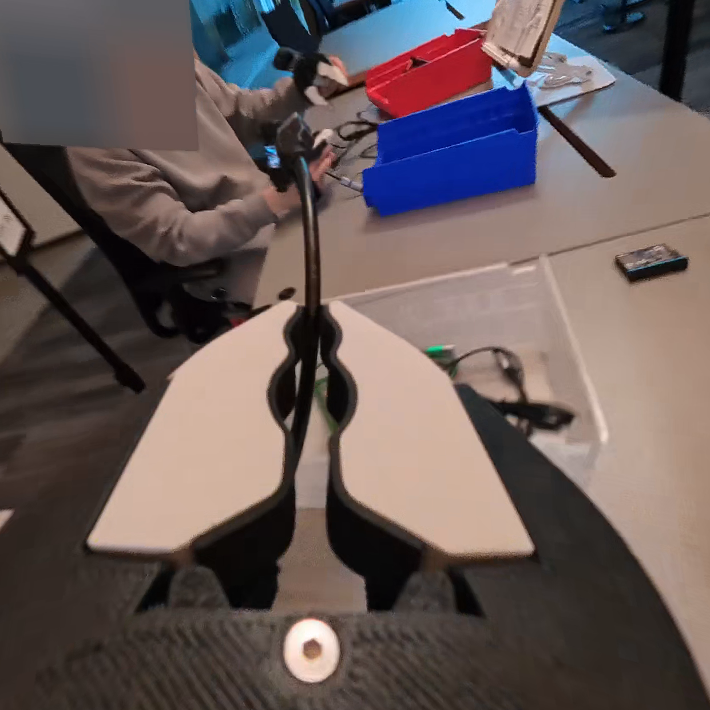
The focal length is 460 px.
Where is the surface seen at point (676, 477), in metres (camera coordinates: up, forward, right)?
(-0.092, 0.387, 0.244)

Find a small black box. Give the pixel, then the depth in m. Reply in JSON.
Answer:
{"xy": [652, 261], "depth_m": 0.534}

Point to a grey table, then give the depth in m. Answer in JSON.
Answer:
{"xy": [687, 465], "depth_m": 0.390}

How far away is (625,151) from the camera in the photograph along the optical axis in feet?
2.458

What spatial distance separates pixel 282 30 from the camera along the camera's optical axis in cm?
193.4

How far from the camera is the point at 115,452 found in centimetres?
7.6

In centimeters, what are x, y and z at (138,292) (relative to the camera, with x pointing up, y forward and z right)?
(16.8, 114.3, -57.1)

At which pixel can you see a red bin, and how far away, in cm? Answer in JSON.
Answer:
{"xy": [431, 70], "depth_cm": 113.0}

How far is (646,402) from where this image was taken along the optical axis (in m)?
0.437

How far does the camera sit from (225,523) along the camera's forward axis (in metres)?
0.068

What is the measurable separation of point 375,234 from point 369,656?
0.797 metres

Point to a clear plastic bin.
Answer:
[557,318]

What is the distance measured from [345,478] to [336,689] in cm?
3.1

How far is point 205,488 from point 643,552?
38.3 cm

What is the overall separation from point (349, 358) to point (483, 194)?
2.524ft

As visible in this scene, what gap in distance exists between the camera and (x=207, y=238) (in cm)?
93.6

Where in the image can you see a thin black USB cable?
[309, 234]

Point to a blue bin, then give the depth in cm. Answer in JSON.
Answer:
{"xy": [456, 152], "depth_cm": 73.5}

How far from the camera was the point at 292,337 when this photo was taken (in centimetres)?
11.3

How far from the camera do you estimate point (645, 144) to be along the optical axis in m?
0.744
